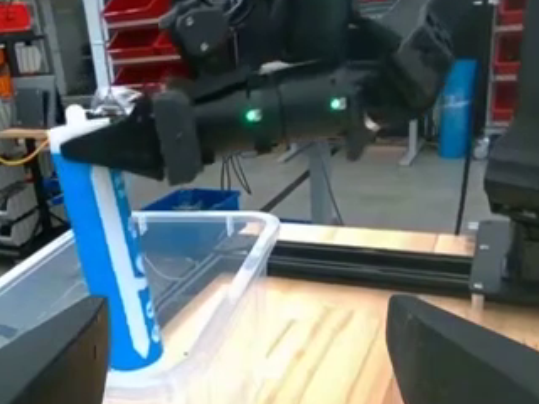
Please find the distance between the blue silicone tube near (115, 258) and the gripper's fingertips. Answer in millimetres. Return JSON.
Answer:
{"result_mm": 306}
